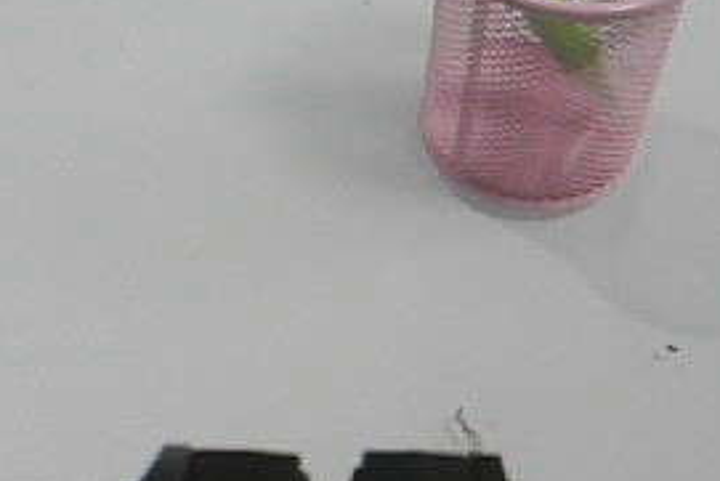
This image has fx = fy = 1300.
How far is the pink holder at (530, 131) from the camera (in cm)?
40.3
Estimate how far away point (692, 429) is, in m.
0.409
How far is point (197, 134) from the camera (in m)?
0.476
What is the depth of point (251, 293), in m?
0.435
